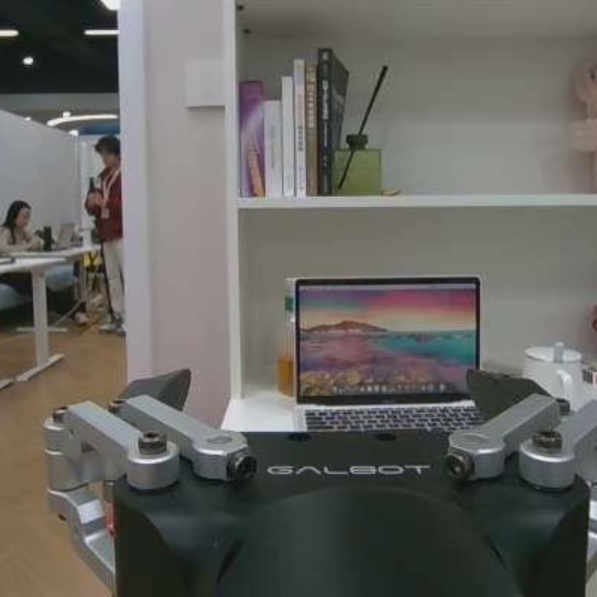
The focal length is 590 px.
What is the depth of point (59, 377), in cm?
369.9
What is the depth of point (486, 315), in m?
1.256
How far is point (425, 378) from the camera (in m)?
0.959
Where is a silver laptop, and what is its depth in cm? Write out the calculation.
Location: (389, 345)
Edge pixels: (296, 355), (479, 353)
Size in pixels = sqrt((479 - 296)^2 + (355 - 353)^2) = 183 px
Real size: about 29.8 cm
Distance from the camera = focal length * real size / size in pixels = 590 * 29.8 / 183 = 96.1 cm
